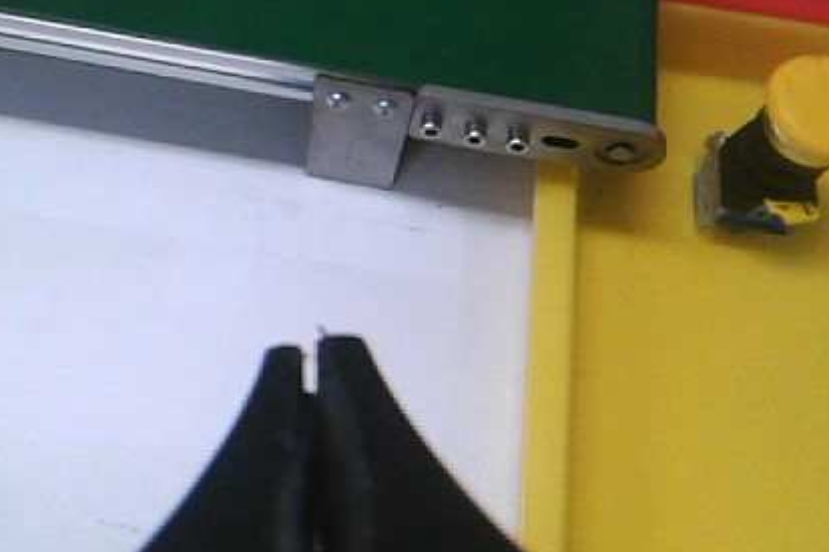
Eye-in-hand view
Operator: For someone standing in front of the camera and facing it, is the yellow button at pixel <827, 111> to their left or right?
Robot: Left
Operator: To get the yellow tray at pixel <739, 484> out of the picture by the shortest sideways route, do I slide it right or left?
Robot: Right
